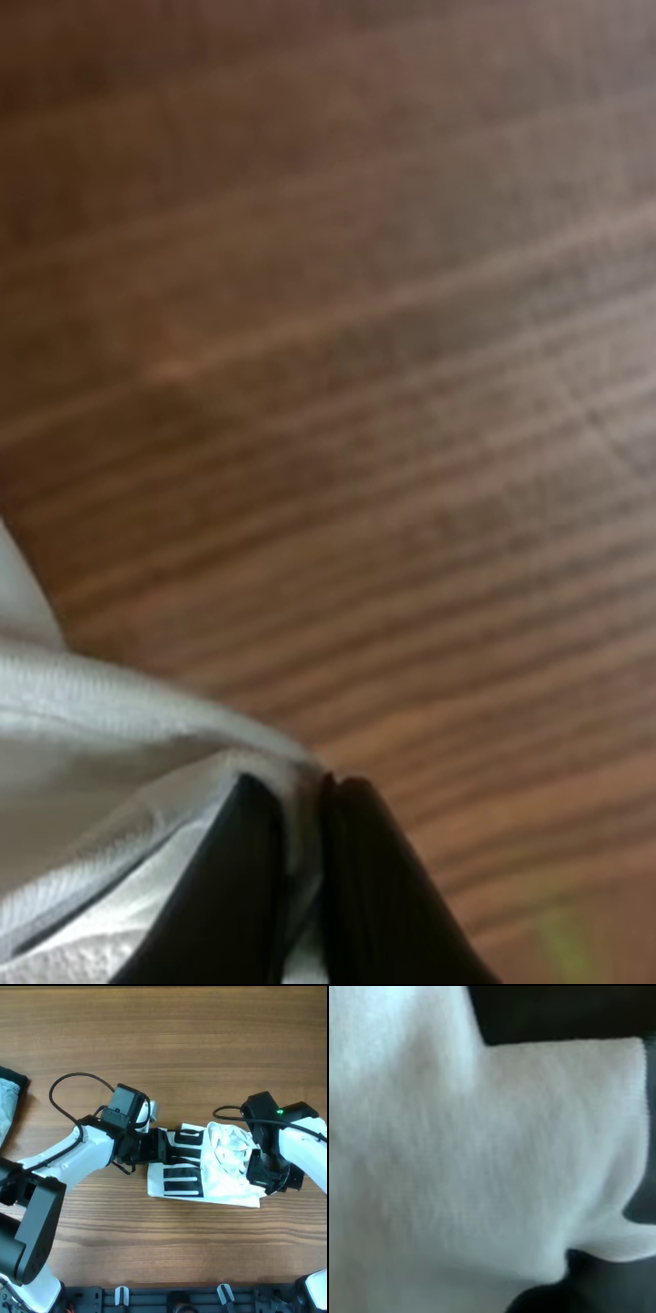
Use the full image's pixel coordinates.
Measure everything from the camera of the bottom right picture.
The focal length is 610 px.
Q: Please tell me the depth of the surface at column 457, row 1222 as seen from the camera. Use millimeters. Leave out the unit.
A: 76
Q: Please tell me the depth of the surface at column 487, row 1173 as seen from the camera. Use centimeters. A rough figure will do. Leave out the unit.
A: 8
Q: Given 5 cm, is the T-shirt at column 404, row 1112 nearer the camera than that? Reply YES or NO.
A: NO
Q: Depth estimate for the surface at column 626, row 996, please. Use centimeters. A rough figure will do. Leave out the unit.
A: 8
